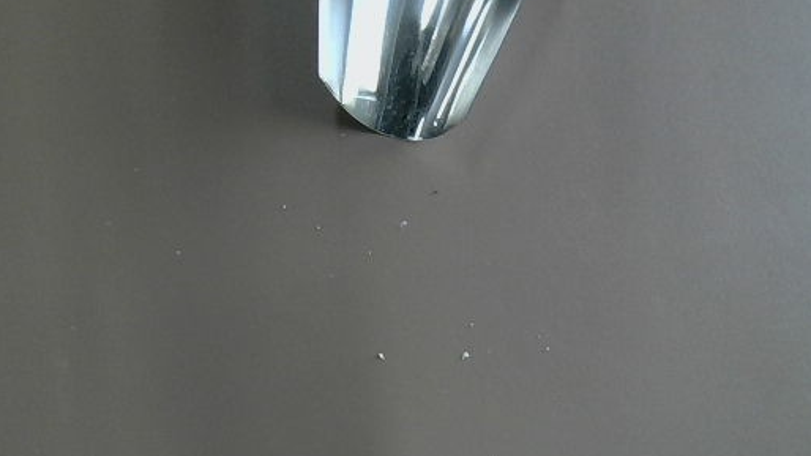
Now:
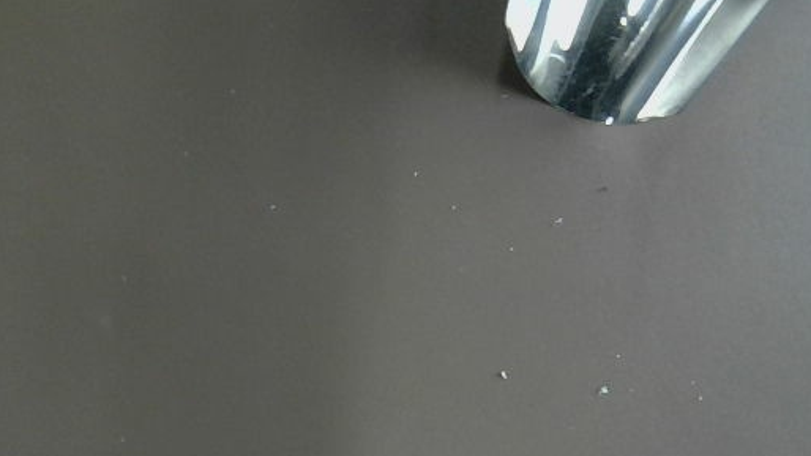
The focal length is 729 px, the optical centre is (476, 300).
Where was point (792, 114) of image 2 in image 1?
[575, 105]
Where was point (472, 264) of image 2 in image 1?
[341, 270]
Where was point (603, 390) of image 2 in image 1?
[465, 355]
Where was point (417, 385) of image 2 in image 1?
[313, 376]
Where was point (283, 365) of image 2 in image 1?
[204, 376]
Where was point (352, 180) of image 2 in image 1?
[236, 220]
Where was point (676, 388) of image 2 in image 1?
[526, 344]
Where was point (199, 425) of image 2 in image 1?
[146, 436]
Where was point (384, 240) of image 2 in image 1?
[268, 263]
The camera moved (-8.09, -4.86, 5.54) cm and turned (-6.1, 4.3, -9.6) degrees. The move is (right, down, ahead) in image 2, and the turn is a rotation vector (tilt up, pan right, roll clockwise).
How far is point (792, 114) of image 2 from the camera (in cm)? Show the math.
Same point in image 1: (575, 105)
Lens distortion: small
With the camera's turn undone = (575, 105) rotated by (6.1, -4.3, 9.6) degrees = (561, 37)
Parallax in x = 561 − 792 = -231 px
Pixels from centre = 561 − 476 = 85 px
Depth = (focal length × move right − pixels from centre × move ahead) ÷ parallax = (729 × (-8.09) − 85 × 5.54) ÷ (-231) = (-5897.61 − 470.9) ÷ (-231) = -6368.51 ÷ (-231) = 27.6 cm
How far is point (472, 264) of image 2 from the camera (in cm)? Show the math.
Same point in image 1: (341, 270)
Lens distortion: small
With the camera's turn undone = (341, 270) rotated by (6.1, -4.3, 9.6) degrees = (296, 163)
Parallax in x = 296 − 472 = -176 px
Pixels from centre = 296 − 476 = -180 px
Depth = (focal length × move right − pixels from centre × move ahead) ÷ parallax = (729 × (-8.09) − (-180) × 5.54) ÷ (-176) = (-5897.61 − (-997.2)) ÷ (-176) = -4900.41 ÷ (-176) = 27.8 cm
